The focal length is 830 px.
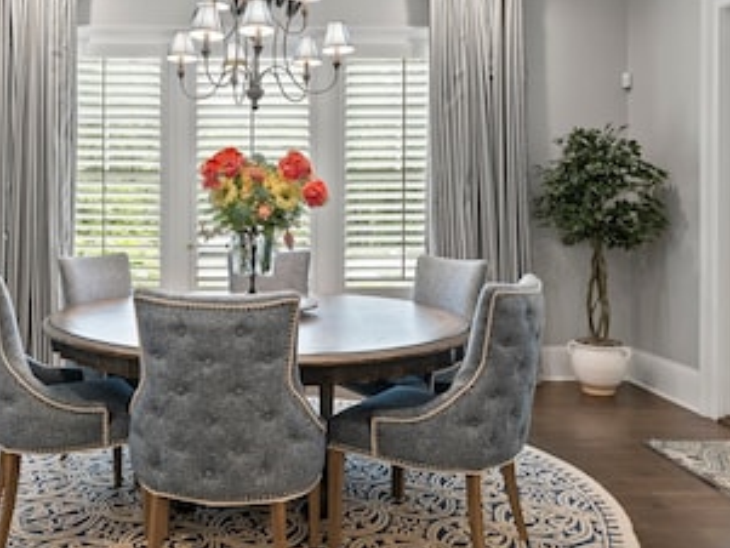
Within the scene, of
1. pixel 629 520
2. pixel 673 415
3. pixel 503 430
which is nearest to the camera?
pixel 503 430

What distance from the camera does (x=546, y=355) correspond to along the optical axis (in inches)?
229

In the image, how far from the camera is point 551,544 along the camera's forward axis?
3.08 m

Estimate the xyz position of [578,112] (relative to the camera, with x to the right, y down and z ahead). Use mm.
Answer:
(1387, -1083, 5737)

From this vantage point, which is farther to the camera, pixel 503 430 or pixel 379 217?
pixel 379 217

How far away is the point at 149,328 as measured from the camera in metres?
2.22

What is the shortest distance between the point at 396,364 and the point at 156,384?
81 centimetres

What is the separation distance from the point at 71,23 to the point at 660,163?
12.5 ft

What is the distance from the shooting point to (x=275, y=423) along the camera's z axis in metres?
2.29

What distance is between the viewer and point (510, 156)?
18.0 ft

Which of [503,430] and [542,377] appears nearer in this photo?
[503,430]

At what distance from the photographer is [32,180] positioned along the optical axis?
5005mm

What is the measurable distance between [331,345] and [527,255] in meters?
3.02

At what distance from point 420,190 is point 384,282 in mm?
657

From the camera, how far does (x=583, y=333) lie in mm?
5832

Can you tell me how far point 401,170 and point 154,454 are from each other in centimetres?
357

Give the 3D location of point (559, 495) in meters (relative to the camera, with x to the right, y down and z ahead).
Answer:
(0.76, 0.89, 3.58)

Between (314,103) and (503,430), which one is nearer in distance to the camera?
(503,430)

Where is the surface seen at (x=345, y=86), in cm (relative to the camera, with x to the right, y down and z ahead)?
(-14, -125, 551)

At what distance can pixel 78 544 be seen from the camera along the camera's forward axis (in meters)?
2.83

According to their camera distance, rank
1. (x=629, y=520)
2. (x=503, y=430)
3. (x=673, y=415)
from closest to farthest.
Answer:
(x=503, y=430) < (x=629, y=520) < (x=673, y=415)

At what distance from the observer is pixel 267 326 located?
2.20 m

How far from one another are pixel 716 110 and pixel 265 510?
3333mm
